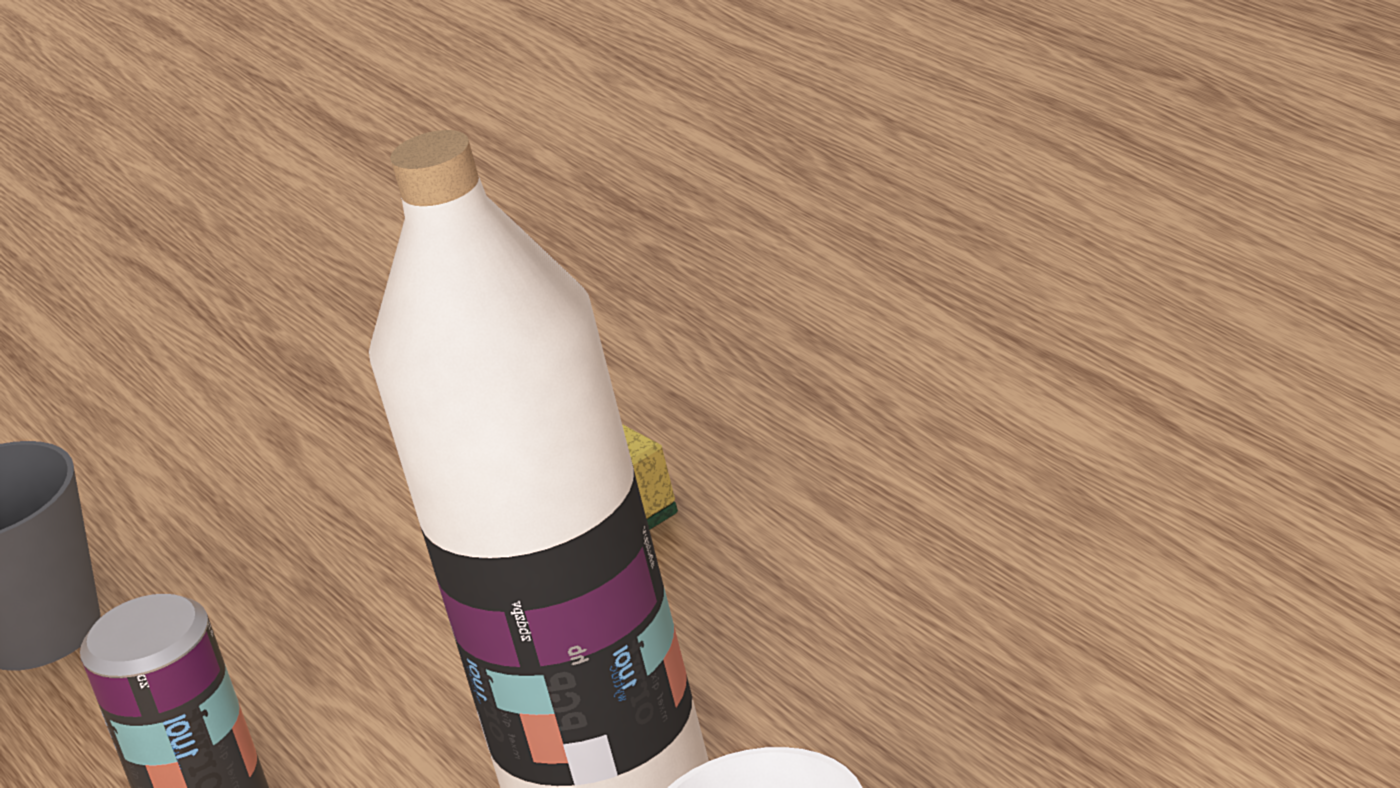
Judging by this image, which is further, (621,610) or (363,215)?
(363,215)

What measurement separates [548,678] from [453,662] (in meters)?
0.197

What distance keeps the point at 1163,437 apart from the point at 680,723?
1.032 feet

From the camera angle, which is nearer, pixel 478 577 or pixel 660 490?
pixel 478 577

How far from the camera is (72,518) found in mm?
1424

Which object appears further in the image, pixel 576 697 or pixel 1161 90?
pixel 1161 90

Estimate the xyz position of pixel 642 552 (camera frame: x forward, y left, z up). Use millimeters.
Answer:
(1192, 23, -63)

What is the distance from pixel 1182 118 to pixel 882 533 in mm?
407

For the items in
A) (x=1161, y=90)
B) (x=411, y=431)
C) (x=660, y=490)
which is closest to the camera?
(x=411, y=431)

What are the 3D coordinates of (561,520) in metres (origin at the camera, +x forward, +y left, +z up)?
(1.153, 0.053, -0.049)

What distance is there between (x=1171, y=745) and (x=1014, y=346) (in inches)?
13.21

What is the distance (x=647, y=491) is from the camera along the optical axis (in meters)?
1.427

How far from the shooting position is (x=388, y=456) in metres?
1.545

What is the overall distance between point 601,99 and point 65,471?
530 mm

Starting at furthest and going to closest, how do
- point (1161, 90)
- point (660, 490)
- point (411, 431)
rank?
point (1161, 90) → point (660, 490) → point (411, 431)

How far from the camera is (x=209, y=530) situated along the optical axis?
151.9 cm

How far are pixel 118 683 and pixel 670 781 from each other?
0.227 m

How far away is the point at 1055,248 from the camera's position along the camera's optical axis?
5.207 ft

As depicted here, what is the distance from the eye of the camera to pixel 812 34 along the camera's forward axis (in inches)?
73.90

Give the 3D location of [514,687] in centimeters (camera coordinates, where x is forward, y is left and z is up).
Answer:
(119.4, 7.4, -11.7)

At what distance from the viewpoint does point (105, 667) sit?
3.906 ft

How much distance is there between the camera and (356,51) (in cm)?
200.1

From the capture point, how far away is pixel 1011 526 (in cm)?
137.8
